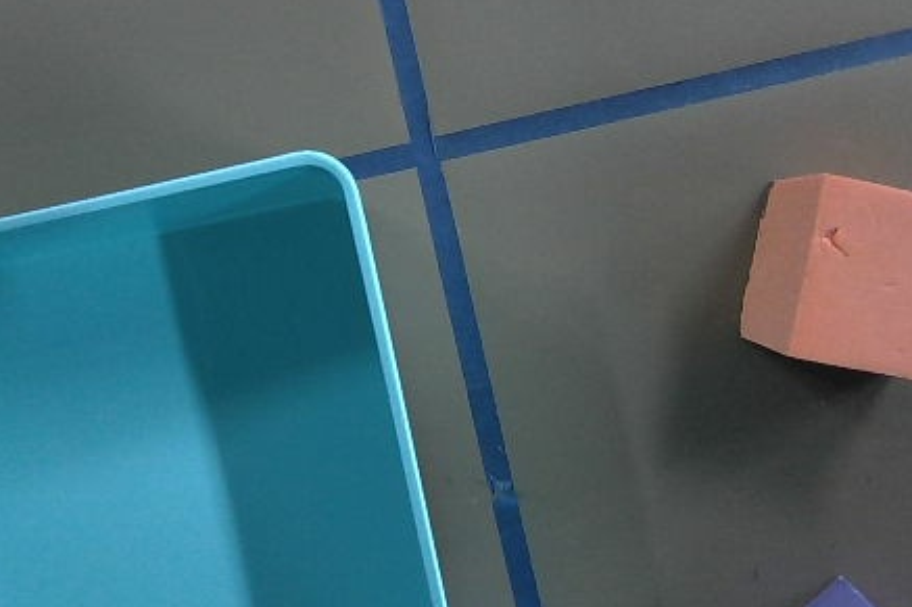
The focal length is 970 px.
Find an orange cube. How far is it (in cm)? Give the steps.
Position in the image: (875, 282)
Endpoints: (856, 369), (893, 189)
Span in the image = √((893 - 856)² + (369 - 189)²) = 184 px
True span ≈ 5.9 cm
Depth = focal length · true span / span in the image = 970 · 5.9 / 184 = 31.1 cm
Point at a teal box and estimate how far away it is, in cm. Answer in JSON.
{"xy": [63, 455], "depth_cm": 37.9}
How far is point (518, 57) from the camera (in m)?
0.372
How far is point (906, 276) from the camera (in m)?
0.312
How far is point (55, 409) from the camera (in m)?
0.379
